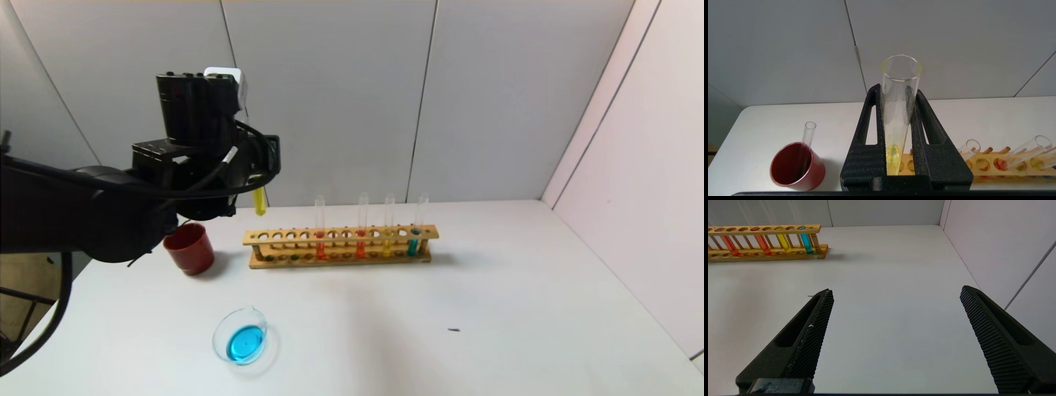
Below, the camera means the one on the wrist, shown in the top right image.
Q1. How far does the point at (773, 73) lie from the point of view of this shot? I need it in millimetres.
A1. ~423 millimetres

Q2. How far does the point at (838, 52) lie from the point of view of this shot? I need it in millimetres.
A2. ~370 millimetres

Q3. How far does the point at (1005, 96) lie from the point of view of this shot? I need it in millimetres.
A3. ~494 millimetres

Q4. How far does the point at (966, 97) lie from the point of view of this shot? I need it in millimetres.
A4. ~498 millimetres

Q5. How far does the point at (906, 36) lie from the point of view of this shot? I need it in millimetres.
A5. ~337 millimetres

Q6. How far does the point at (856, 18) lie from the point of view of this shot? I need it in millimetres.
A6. ~309 millimetres

